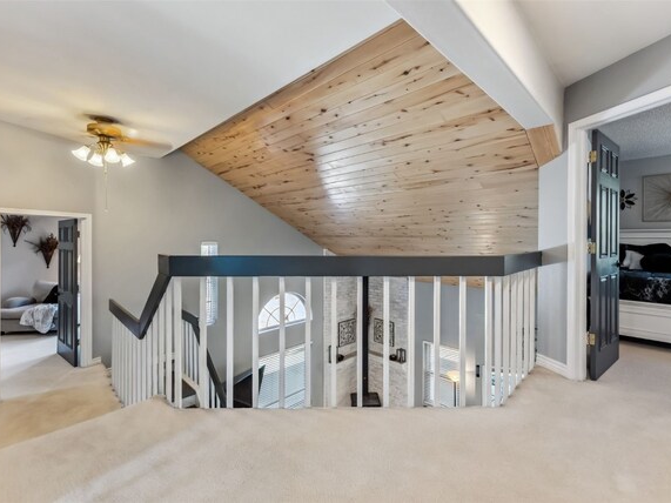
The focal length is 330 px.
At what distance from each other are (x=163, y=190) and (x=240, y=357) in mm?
2891

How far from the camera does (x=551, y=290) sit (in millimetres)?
2566

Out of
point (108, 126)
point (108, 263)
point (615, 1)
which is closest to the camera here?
point (615, 1)

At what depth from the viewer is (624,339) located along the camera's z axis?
3.50 meters

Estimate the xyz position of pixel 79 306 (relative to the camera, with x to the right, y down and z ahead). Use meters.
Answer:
(-3.03, 0.65, 4.03)

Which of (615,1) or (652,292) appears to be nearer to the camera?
(615,1)

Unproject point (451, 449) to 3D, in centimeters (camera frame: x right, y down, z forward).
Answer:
(57, 96, 158)

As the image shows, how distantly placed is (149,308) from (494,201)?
127 inches

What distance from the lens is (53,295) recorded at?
20.8ft

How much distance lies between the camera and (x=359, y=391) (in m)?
2.00

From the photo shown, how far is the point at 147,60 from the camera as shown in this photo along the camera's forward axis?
6.88 feet

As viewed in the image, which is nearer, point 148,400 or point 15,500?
point 15,500

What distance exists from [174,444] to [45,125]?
3460 millimetres

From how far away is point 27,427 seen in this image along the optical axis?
2.92 meters

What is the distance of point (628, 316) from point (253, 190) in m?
5.08

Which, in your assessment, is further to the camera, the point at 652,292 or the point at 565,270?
the point at 652,292

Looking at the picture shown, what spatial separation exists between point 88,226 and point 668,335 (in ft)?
20.8

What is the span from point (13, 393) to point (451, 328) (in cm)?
585

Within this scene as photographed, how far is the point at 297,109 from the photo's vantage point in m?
3.05

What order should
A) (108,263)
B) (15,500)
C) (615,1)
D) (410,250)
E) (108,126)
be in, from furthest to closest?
(410,250), (108,263), (108,126), (615,1), (15,500)

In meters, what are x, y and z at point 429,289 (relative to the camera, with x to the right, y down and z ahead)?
(1.74, 0.70, 6.02)

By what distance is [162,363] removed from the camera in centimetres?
213

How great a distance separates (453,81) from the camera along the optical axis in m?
2.25
